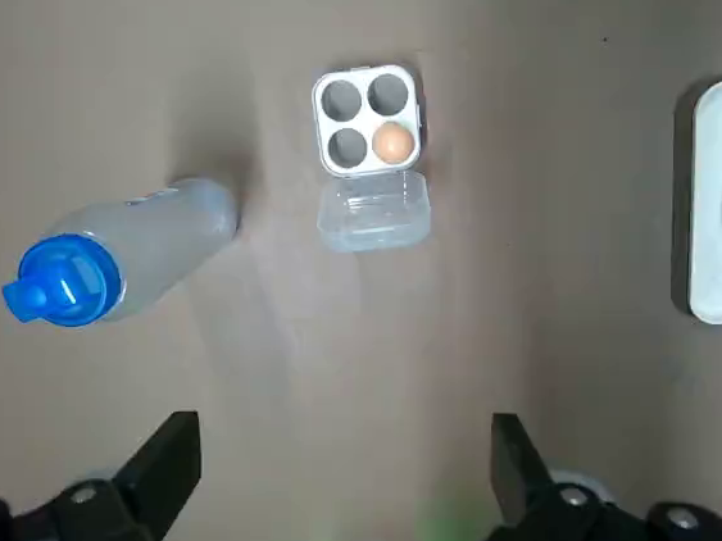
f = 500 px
### If you resized a life-size image of the brown egg @ (394,142) to match the actual dimensions of the egg carton @ (354,99), would you be enlarging it?
yes

### With image rows numbered from the top starting at zero, is the row number of the brown egg @ (394,142) larger than that of the bottle @ (109,258)?
no

### Were the two exactly the same model, which would appear tinier in this gripper's view, the brown egg @ (394,142) or the bottle @ (109,258)?
the brown egg

### If the robot visits the bottle @ (109,258) first and then the brown egg @ (394,142), which way does it travel between them, left or right?
right

### A laser rangefinder at the camera fires one pulse that strikes both the bottle @ (109,258) and the brown egg @ (394,142). Does the reflection off the bottle @ (109,258) come back later?
no

### If both were moved onto an empty tray, which would take up less of its surface, the brown egg @ (394,142) or the egg carton @ (354,99)?
the brown egg

